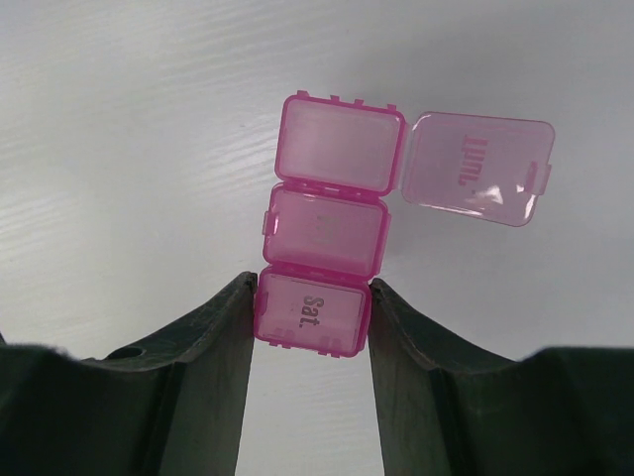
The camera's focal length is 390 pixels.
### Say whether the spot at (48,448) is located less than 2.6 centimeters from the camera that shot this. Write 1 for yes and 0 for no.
0

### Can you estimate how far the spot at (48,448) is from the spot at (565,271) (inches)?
Roughly 9 inches in a straight line.

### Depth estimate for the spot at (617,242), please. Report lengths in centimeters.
Its depth is about 20 centimeters.

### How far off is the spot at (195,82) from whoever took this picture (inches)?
Around 8 inches.

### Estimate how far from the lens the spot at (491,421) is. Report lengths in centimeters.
It's roughly 5 centimeters from the lens.

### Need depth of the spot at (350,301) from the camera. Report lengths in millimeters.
That's 130 millimeters.

